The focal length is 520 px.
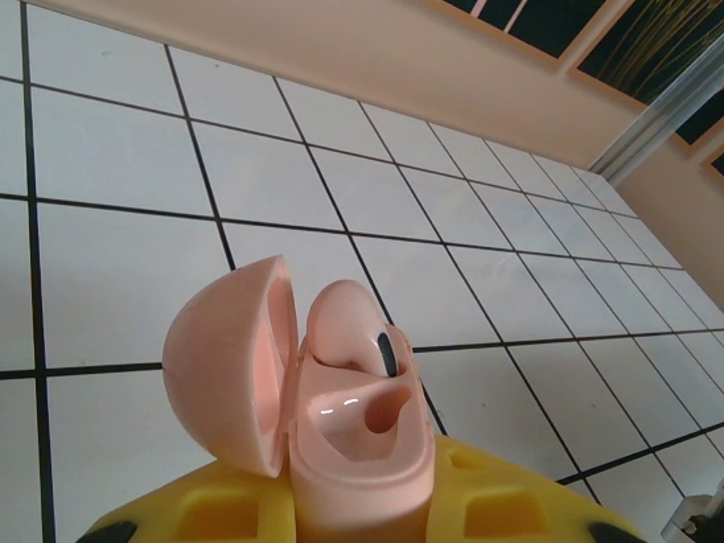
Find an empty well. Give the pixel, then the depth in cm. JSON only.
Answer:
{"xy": [381, 412], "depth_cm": 8.3}

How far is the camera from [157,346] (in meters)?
0.241

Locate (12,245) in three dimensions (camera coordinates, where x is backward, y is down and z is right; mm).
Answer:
(-235, -12, -162)

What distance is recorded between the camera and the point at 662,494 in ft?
1.216

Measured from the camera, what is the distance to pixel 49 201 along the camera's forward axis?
0.262m

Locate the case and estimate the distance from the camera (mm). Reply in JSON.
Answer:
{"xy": [361, 465], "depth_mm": 67}

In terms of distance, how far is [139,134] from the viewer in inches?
13.11

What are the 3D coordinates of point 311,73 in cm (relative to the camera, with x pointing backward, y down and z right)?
(-54.1, -20.5, -5.3)

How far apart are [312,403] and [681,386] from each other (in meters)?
0.530

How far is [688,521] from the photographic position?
0.232 metres

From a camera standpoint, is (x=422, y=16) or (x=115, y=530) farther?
(x=422, y=16)

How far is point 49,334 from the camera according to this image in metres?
0.217

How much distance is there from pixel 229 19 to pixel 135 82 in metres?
0.145

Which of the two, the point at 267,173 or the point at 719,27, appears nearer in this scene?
the point at 267,173

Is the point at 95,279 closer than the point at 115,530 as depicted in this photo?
No

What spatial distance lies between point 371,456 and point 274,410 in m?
0.015

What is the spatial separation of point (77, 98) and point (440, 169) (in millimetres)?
338

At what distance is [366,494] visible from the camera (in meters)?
0.064

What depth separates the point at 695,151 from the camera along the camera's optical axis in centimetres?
81.0
